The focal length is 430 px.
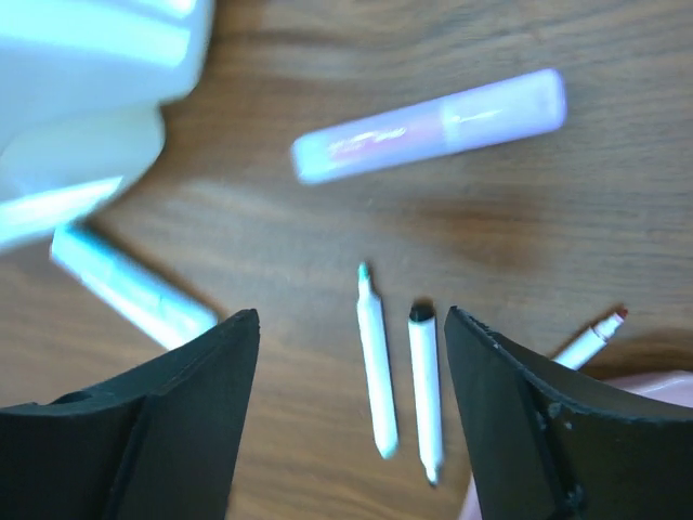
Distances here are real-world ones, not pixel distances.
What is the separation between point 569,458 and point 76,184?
0.692 ft

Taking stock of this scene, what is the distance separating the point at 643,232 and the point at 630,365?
0.207 ft

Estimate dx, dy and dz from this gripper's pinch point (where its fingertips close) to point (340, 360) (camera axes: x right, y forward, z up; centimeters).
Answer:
(-0.7, 9.6, -3.6)

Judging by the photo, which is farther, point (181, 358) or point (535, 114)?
point (535, 114)

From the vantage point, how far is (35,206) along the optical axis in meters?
0.195

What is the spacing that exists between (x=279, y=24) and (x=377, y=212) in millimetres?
101

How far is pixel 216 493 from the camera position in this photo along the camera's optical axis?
106 mm

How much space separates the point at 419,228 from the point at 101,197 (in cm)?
16.8

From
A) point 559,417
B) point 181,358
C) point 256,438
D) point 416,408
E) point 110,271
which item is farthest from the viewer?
point 256,438

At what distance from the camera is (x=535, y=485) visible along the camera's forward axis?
7.7cm

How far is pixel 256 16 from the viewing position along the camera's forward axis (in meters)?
0.203

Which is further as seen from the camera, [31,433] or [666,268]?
[666,268]

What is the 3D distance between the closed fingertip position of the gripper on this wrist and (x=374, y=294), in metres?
0.076

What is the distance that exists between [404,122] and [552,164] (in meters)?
0.066

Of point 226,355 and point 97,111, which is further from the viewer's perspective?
point 97,111

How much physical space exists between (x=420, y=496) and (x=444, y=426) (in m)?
0.055

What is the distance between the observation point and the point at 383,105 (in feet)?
0.647

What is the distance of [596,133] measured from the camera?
0.571ft

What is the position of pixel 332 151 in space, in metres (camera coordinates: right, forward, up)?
(-0.010, 0.197, 0.053)

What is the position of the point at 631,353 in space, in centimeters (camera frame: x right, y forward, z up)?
(12.8, 19.4, -4.0)

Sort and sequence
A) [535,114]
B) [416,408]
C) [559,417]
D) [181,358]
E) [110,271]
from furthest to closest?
[110,271], [416,408], [535,114], [181,358], [559,417]

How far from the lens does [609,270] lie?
187 millimetres

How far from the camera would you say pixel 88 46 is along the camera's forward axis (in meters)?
0.145

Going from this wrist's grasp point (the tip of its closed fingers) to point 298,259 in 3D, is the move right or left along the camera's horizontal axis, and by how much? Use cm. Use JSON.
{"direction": "left", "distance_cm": 3.0}

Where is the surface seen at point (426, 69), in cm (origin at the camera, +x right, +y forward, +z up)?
(3.1, 18.7, 8.7)

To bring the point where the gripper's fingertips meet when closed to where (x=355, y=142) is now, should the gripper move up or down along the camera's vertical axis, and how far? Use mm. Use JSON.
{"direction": "up", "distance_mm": 74}

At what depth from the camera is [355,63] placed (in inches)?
7.70
